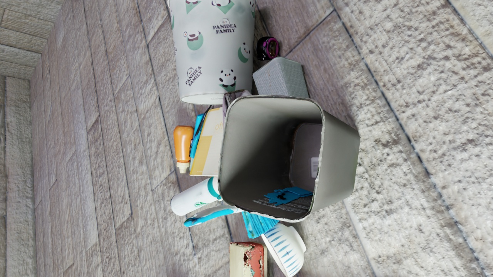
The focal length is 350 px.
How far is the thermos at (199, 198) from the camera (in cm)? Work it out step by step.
Edge pixels: (170, 207), (218, 188)
Actual size across the view: about 14.5 cm
Apparent size = sqrt((218 - 170)^2 + (207 - 188)^2) = 52 px
Depth = focal length * actual size / apparent size = 350 * 14.5 / 52 = 97.6 cm
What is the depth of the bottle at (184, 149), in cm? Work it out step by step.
Edge pixels: (183, 125), (183, 173)
Actual size across the view: about 15.0 cm
Apparent size = 173 - 125 = 48 px
Depth = focal length * actual size / apparent size = 350 * 15.0 / 48 = 109.4 cm
